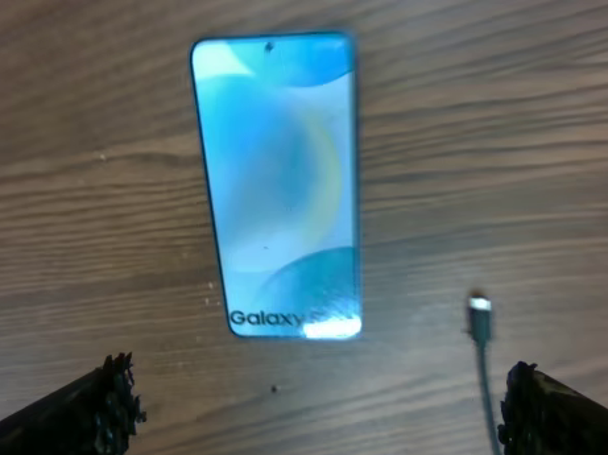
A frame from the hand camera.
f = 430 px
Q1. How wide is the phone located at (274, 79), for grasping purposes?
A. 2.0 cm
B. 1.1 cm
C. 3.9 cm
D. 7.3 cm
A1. D. 7.3 cm

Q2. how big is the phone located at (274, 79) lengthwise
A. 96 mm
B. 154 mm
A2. B. 154 mm

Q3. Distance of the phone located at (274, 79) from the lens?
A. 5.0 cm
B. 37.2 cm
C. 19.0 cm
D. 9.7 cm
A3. C. 19.0 cm

